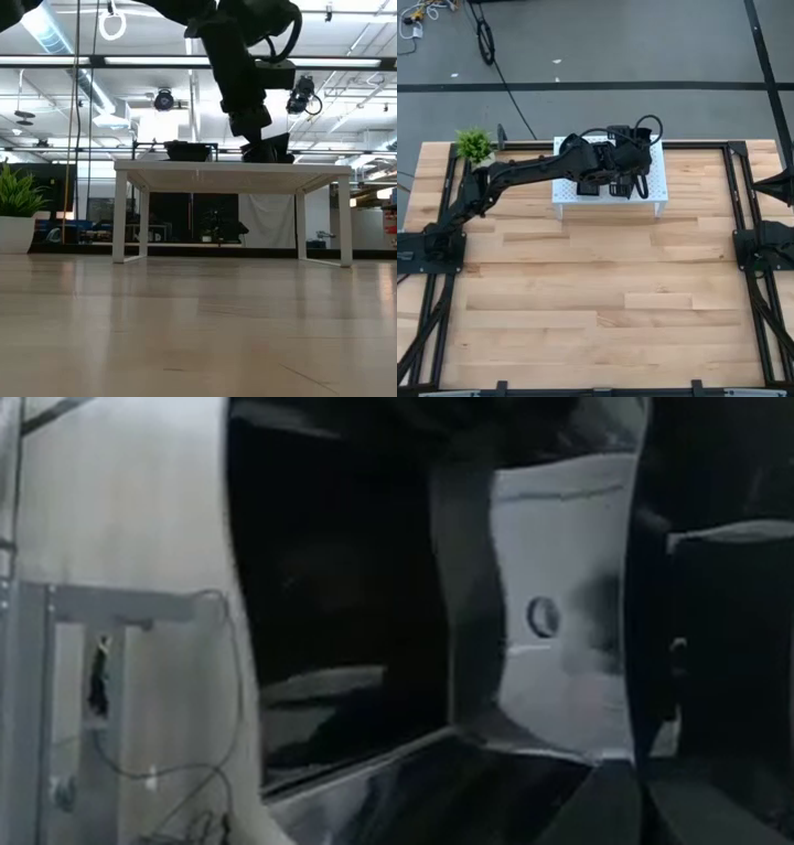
Length of the straight line joining point (292,450) and the wavy-edged black plate at pixel (431,675), in mm?
=> It's about 45 mm.
Length of the straight line joining point (347,752) and point (203,701), in mm?
=> It's about 2501 mm.
Length of the straight line joining point (252,460) and point (161,403), in mm?
=> It's about 3114 mm.
Length of the straight line joining point (218,639) and point (305,405), in mm?
=> It's about 2439 mm.
Need to know if point (218,639) is further from the camera than point (252,460). (Y/N)
=> Y
please estimate depth for point (347,752)
I need it in mm.
=> Somewhere near 152 mm.
Would point (203,701) be more than 5000 mm from the camera in this shot? (Y/N)
=> N
